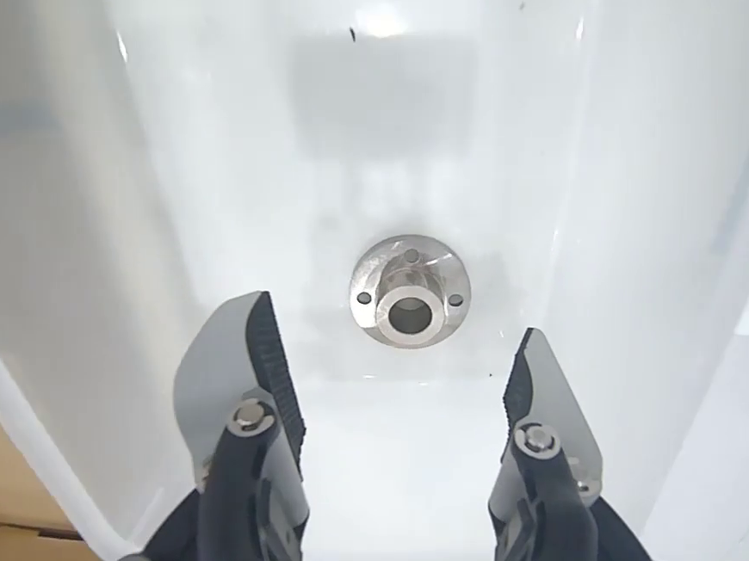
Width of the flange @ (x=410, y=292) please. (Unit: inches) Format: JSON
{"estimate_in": 2.2}

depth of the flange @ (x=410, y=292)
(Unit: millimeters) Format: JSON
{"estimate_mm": 173}

